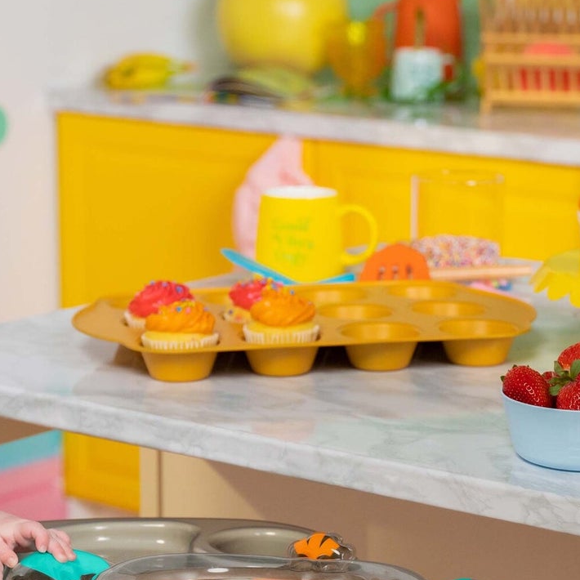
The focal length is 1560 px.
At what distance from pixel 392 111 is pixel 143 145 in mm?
517

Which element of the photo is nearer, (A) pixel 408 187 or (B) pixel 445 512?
(B) pixel 445 512

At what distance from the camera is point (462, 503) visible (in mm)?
1263

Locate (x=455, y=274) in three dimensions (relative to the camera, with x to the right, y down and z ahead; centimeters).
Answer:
(20, -2, 188)

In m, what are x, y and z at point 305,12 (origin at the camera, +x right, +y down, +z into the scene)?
(0.03, -0.61, 3.44)

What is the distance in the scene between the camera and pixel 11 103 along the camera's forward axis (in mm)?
3195

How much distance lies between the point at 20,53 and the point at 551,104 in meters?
1.07

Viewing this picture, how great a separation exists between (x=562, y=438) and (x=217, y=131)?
1974 millimetres

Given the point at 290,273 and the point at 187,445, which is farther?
the point at 290,273

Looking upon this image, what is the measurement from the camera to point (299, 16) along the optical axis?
343cm

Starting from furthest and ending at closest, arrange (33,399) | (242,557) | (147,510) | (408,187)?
(408,187) > (147,510) > (33,399) > (242,557)

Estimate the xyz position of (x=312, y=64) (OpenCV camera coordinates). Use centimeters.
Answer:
(5, -50, 350)

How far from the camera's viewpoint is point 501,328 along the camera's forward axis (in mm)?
1583

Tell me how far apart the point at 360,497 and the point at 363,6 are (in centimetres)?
228

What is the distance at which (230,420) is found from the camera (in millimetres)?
1401

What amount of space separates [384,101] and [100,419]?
199cm

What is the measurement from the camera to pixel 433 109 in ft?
10.5

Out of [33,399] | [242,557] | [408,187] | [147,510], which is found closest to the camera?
[242,557]

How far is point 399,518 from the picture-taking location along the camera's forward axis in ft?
5.34

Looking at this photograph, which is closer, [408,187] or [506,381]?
[506,381]

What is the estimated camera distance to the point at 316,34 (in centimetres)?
345

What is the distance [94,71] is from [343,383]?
199 cm

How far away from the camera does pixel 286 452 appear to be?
1336 millimetres
